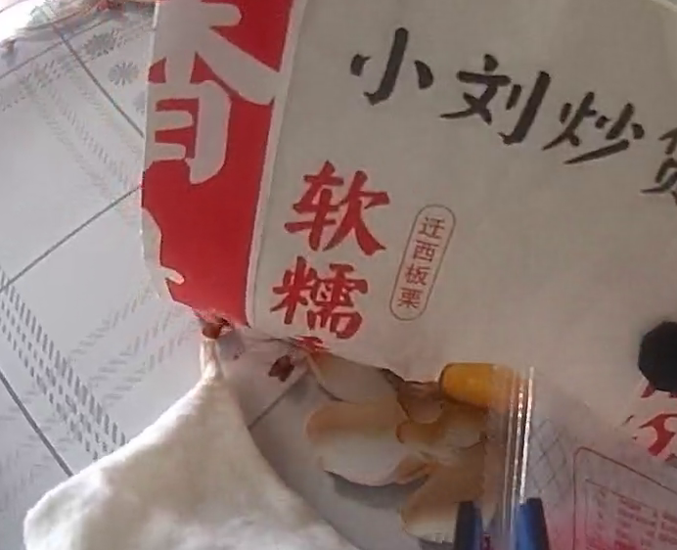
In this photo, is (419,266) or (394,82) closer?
(394,82)

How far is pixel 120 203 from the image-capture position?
22.5cm

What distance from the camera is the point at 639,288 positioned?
0.500ft

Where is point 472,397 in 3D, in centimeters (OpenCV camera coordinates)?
(4.2, 3.9, 18.4)

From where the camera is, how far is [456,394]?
0.186 metres

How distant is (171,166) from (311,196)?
0.040m

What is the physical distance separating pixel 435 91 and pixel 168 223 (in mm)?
83

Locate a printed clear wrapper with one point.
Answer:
[647,543]

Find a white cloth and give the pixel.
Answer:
(197, 543)

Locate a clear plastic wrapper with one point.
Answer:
[515,426]

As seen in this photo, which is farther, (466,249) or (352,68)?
(466,249)

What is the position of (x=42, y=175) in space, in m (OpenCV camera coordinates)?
(-0.125, -0.045, 0.227)

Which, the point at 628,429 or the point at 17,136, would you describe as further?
the point at 17,136

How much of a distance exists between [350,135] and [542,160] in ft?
0.156

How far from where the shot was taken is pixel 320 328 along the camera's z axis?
180 mm

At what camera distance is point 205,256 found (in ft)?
0.572

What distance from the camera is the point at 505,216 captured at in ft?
0.495

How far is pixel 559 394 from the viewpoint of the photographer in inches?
6.90

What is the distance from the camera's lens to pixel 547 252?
0.154 m

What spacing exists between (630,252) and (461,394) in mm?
70
